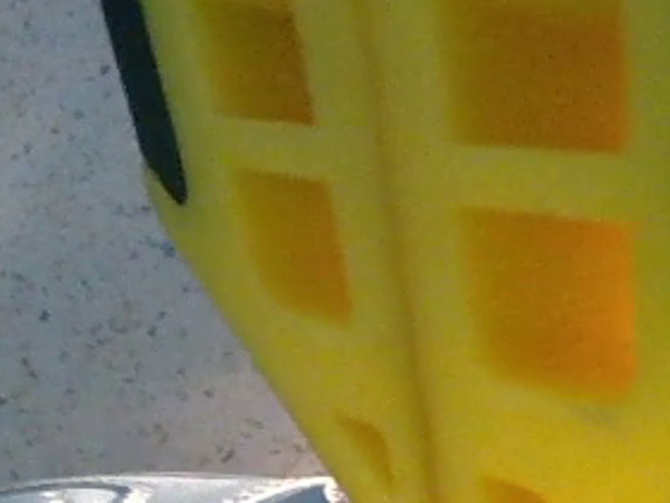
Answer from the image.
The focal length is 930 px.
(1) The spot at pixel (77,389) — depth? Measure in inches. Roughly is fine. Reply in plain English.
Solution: The spot at pixel (77,389) appears at a camera distance of 10 inches.
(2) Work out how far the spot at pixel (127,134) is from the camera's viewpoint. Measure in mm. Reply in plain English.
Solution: The camera sees the spot at pixel (127,134) at a depth of 267 millimetres.
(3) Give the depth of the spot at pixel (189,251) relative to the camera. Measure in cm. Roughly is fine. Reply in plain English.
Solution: From the lens, the spot at pixel (189,251) is about 7 centimetres away.
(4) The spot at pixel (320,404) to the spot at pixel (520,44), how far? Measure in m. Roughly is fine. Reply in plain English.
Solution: The distance from the spot at pixel (320,404) to the spot at pixel (520,44) is 0.03 metres.
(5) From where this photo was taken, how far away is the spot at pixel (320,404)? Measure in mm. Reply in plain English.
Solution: From the lens, the spot at pixel (320,404) is about 63 millimetres away.
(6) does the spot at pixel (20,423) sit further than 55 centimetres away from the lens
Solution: no
